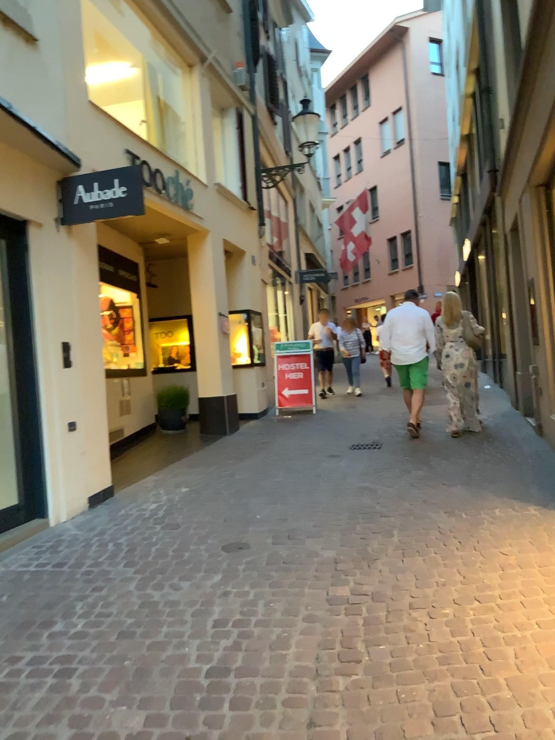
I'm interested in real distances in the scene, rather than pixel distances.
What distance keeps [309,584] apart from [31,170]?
3597mm

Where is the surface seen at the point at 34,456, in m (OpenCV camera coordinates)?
(-1.79, 0.70, 4.57)

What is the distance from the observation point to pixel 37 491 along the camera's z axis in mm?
4574

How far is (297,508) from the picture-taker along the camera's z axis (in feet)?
15.1

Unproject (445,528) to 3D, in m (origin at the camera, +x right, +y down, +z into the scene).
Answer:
(1.06, 1.05, 3.87)

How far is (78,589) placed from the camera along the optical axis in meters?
3.37

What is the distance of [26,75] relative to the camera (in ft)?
14.6

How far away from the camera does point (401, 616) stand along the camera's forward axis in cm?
282

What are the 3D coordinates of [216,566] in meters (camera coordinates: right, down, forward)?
(-0.35, 1.19, 3.59)

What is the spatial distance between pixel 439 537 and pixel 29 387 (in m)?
3.08

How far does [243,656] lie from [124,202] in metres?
3.51

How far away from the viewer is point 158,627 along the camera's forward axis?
2.89 meters

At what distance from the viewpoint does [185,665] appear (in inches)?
101

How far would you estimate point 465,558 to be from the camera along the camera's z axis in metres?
3.38

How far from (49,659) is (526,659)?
1.94m

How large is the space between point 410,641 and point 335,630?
35 cm

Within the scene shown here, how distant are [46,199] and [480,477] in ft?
13.4

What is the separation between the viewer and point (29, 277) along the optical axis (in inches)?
184
